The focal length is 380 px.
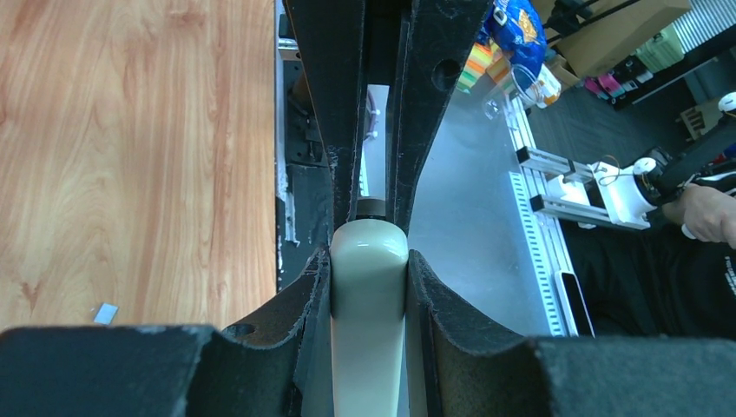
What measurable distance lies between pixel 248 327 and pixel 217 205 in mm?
366

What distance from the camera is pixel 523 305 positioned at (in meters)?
0.618

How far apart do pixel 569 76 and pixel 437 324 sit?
11.672 feet

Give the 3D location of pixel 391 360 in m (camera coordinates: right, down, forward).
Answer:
(0.006, 0.057, 0.143)

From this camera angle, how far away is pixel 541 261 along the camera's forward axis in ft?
2.245

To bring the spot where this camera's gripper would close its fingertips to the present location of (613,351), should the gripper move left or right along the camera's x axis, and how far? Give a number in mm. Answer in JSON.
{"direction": "right", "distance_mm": 22}

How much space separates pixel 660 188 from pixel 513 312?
52.1 centimetres

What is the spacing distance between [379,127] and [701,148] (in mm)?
657

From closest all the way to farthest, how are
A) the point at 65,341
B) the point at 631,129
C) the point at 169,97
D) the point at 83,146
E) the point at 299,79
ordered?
the point at 65,341 < the point at 83,146 < the point at 169,97 < the point at 299,79 < the point at 631,129

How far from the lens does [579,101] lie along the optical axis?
133.30 inches

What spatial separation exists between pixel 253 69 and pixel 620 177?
0.825 metres

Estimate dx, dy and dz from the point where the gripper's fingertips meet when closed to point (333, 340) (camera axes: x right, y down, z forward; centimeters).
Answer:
(-1.4, 3.1, -0.9)

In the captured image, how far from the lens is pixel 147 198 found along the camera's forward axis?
1.218ft

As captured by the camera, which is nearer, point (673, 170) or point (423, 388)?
point (423, 388)

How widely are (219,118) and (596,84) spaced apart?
4.075 m

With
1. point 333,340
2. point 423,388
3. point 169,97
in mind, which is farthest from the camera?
point 169,97

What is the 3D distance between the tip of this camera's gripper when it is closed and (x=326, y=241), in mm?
316

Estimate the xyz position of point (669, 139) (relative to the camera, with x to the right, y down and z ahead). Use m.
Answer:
(3.501, -0.861, 4.409)

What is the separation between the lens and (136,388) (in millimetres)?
30

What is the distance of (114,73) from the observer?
1.309ft

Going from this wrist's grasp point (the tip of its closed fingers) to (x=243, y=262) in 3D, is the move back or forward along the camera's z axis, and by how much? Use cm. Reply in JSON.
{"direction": "forward", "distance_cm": 25.0}

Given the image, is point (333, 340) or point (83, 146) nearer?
point (333, 340)

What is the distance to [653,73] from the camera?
349.0 centimetres

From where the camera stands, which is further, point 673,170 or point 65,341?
point 673,170

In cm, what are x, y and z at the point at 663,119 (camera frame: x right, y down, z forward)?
(353.7, -113.2, 454.8)

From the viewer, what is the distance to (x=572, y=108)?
10.594 feet

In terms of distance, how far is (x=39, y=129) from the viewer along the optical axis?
1.126 ft
